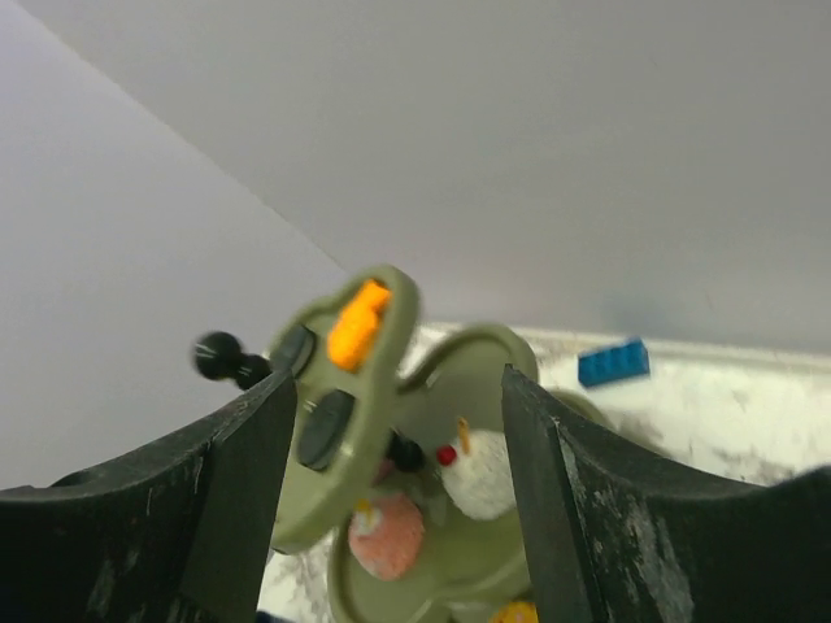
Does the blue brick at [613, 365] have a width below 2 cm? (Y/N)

N.

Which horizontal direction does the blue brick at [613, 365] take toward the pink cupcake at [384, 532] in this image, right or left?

Left.

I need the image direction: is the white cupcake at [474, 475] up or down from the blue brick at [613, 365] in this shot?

Down.

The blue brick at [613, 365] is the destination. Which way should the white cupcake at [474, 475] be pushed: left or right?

Right.

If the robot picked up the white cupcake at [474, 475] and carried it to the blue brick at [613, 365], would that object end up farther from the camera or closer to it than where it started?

Farther.

